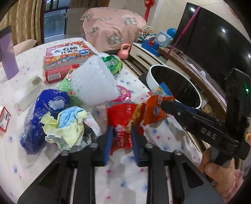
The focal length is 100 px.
Find how much deeper the green wrapper at 113,64 is than the pink lid at 123,94 in this image.
Answer: approx. 0.047 metres
From the camera's point of view, which is nearer: the red snack bag at 122,119 or the point at 89,95?
Answer: the red snack bag at 122,119
Tell me if the white dotted tablecloth at 125,177 is farther away than the picture book at 67,53.
Answer: no
Estimate depth: the point at 172,50.
Answer: approx. 0.951 metres
Tell me how far into the scene the point at 192,55 sits, measured from the camera.
Answer: approx. 0.744 metres
Which is closer to the camera if you compare the point at 116,163 and the point at 142,60?
Answer: the point at 116,163
Using depth, how far is the pink lid at 123,94 from the picture book at 67,53?
Answer: approx. 0.227 metres
How much farther from the camera is the point at 183,82 than the point at 195,150?
Answer: approx. 0.162 metres
